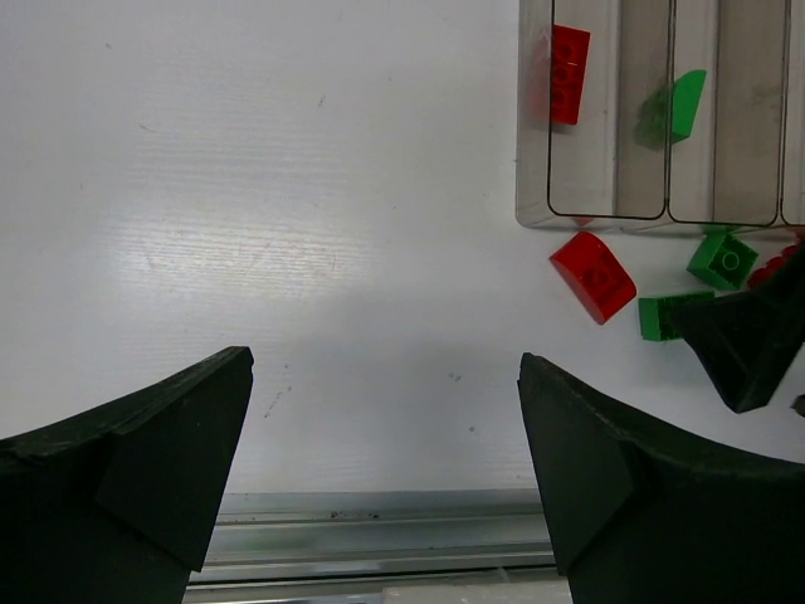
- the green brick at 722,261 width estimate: 0.039 metres
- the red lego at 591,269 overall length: 0.058 metres
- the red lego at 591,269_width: 0.035 metres
